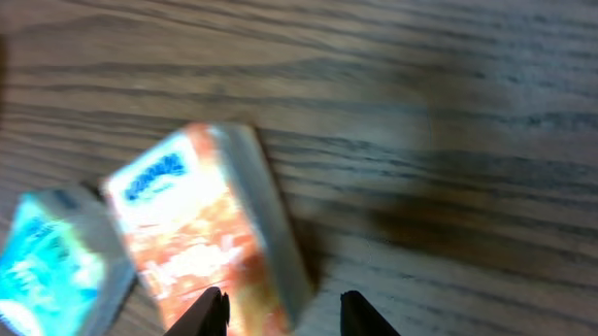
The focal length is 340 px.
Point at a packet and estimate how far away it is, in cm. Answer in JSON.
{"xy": [193, 196], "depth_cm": 10.3}
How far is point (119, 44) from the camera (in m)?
0.140
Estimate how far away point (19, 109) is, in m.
0.171
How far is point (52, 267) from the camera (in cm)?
13.5
